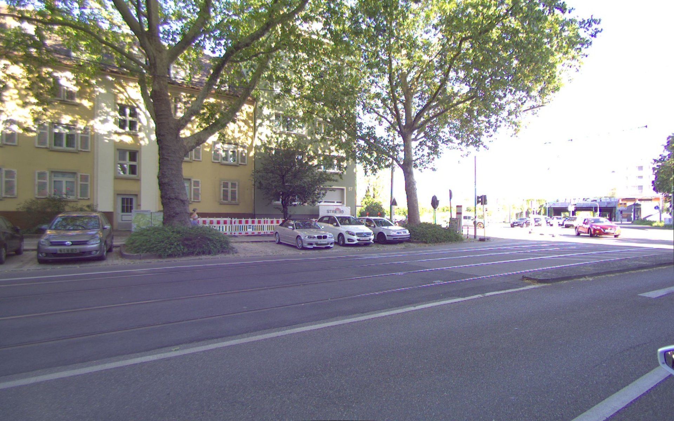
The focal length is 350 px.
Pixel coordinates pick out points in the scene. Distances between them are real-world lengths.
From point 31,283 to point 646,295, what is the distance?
11.8 meters

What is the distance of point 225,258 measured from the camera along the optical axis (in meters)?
11.2

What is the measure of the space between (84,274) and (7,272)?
2.05 metres

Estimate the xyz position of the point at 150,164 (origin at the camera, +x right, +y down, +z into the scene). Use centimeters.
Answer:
(-1309, -327, 2389)

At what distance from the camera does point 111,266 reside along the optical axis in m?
9.45

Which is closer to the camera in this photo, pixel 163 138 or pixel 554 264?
pixel 554 264

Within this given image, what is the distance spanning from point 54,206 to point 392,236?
19.6m

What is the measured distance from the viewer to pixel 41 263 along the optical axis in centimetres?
1048

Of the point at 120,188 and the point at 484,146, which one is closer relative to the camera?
the point at 120,188

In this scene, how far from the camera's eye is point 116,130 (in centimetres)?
2284

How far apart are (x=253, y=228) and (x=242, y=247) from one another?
6.59 meters

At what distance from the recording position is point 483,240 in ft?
63.2

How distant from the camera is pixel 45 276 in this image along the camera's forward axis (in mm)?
7644

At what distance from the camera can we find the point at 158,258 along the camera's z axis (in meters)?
12.0

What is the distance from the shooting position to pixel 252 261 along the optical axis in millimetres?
10225

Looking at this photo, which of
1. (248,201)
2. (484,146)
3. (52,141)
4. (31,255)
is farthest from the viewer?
(248,201)

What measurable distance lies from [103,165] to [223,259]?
1697 centimetres

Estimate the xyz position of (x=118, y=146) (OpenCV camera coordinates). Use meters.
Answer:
(-14.70, -4.25, 23.02)

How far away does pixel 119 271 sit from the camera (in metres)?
8.28

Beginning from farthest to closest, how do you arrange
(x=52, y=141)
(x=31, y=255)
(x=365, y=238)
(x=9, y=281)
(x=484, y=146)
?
(x=484, y=146)
(x=52, y=141)
(x=365, y=238)
(x=31, y=255)
(x=9, y=281)

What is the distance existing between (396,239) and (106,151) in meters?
19.4

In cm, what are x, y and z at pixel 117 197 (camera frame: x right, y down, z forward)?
(-1487, -98, 2311)
